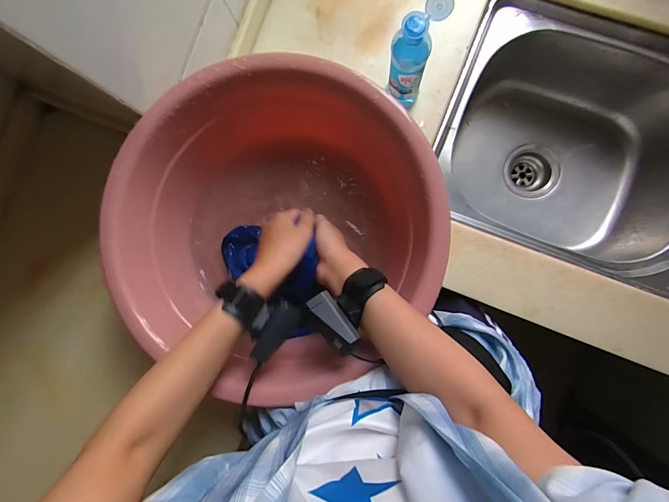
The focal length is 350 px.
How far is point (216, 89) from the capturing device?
1.376 ft

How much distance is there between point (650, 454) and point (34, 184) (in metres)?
1.575

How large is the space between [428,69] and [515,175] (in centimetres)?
38.3

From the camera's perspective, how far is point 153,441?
295mm

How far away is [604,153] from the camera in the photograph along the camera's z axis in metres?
0.736

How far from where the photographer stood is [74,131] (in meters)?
0.619

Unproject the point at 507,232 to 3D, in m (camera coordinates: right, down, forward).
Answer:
(0.286, -0.030, 0.573)

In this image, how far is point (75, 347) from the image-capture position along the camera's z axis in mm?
623

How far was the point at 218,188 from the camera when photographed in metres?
0.539

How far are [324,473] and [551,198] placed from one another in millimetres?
771

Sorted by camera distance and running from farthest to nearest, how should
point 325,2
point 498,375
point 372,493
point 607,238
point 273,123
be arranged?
point 607,238
point 325,2
point 273,123
point 498,375
point 372,493

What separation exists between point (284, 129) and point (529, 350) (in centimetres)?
121.2

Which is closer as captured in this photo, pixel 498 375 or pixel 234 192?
pixel 498 375

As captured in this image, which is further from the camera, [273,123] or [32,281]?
[32,281]

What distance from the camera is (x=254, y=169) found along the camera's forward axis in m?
0.539

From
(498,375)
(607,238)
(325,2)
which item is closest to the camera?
(498,375)

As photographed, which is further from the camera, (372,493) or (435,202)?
(435,202)

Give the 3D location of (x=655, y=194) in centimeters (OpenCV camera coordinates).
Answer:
(61.4, -10.7, 66.2)

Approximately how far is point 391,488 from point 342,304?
20.4 centimetres

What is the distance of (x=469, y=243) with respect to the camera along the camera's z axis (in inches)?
21.44

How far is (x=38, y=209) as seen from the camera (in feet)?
2.002

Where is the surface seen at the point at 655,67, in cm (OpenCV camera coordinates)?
(56.7, -32.3, 61.0)

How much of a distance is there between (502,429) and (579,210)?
679mm
